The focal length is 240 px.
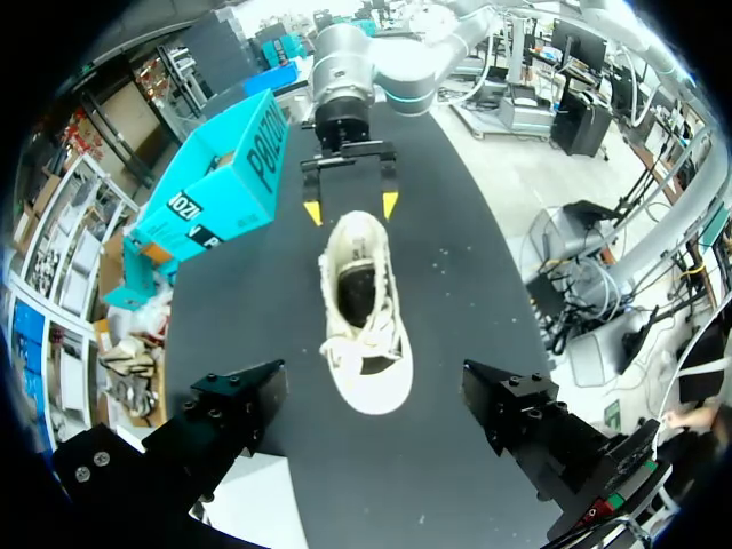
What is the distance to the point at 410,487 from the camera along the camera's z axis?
220 mm

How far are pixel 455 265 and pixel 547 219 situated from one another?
0.849 m

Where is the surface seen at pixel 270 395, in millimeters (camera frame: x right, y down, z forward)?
(-39, 43, 79)

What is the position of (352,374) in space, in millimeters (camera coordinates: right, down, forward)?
(-21, 94, 232)

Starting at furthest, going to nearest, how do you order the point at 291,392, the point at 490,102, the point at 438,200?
the point at 490,102
the point at 438,200
the point at 291,392

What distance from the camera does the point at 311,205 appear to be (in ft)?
1.014

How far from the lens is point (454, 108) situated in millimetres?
1650

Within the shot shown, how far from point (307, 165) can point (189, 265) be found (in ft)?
1.238

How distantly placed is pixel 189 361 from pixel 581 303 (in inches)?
53.46

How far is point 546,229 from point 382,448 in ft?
3.480

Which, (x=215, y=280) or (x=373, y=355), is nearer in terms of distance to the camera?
(x=373, y=355)

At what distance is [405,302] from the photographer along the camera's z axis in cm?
32.3

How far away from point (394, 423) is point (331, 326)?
0.147 metres

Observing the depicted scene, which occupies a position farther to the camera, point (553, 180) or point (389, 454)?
point (553, 180)

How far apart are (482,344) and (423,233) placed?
0.185 metres

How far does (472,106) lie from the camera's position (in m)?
1.593

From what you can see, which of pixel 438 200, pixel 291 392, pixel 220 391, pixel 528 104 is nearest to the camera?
pixel 220 391

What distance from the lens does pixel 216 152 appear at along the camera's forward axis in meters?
0.580

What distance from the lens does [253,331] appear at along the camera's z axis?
1.130 feet

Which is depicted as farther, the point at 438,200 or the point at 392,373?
the point at 438,200

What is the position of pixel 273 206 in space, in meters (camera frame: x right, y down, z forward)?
(-0.198, -0.149, 0.436)

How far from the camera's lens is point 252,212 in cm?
38.9

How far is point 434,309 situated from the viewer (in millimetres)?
313
